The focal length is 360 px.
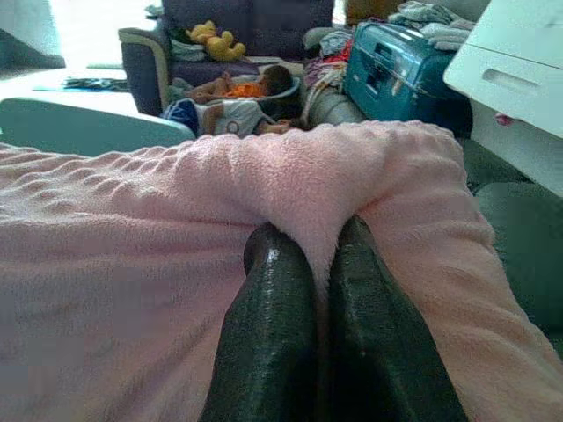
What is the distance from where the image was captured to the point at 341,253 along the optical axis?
0.231ft

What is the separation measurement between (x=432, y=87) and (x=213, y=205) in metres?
0.849

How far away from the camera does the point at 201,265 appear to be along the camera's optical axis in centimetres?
10.4

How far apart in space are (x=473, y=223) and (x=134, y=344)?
117 millimetres

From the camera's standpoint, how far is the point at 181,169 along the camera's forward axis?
11.4cm

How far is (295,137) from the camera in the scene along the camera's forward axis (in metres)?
0.103

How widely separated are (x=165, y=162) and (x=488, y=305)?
0.120 meters

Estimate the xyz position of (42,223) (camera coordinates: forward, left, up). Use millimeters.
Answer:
(105, 70, -4)

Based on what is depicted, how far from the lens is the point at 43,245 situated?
0.102 meters

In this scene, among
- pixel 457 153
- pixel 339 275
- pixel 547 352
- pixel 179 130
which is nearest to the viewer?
pixel 339 275

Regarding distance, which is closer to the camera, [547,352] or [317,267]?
[317,267]

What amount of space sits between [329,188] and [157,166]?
0.289ft

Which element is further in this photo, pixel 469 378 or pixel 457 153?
pixel 457 153

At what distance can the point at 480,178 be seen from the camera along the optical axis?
0.656 meters

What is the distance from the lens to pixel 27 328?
9.7 cm

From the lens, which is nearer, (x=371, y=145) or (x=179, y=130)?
(x=371, y=145)

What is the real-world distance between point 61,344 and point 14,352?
0.011m

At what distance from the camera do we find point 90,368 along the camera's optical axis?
94 millimetres

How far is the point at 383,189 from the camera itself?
114mm

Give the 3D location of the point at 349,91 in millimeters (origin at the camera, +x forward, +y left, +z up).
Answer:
(1286, -251, 422)

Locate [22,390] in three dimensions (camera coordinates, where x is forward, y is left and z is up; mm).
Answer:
(92, 66, -47)

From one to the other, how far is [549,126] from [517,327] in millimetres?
553

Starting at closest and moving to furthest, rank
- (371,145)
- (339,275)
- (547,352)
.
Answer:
(339,275) < (547,352) < (371,145)
